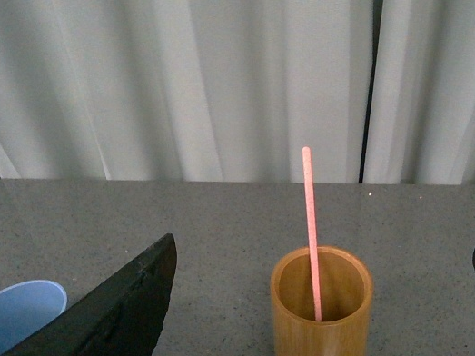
Q1. In its own camera frame, must the tool tip rise or drop to point straight at the blue cup?
A1. Down.

Q2. am I lined up on the pinkish-red chopstick to within 50 mm
(Y/N)
A2. N.

Q3. How far forward, along the gripper's axis, is the blue cup from the tips of the jaws? No need to be exact.
A3. 135 mm.

Q4. How far is the blue cup laterally from where the fingertips are? No need to be exact.
A4. Left 239 mm.

